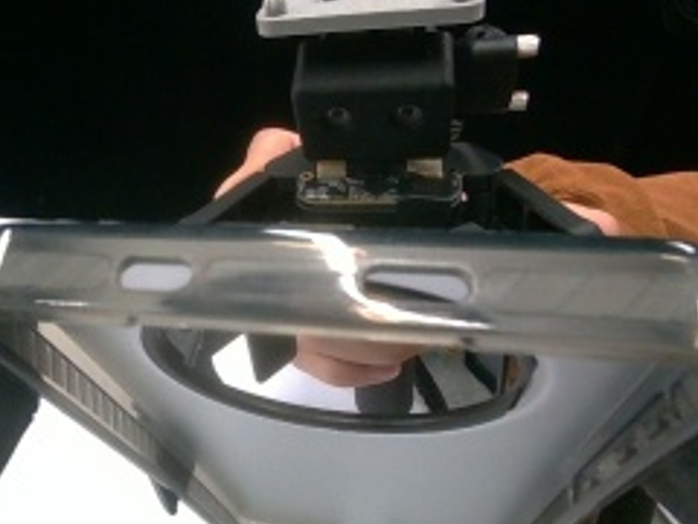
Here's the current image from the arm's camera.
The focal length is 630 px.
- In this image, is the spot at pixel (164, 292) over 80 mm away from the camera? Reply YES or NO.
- NO
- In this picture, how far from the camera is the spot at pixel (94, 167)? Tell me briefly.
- Estimated at 1107 mm.
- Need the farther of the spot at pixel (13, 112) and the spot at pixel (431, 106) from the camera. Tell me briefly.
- The spot at pixel (13, 112) is farther.
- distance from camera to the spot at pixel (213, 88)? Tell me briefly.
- Roughly 1076 mm.
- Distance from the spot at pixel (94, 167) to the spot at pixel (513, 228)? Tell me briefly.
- Somewhere around 1069 mm.
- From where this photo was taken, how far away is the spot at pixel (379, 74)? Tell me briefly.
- Somewhere near 163 mm.
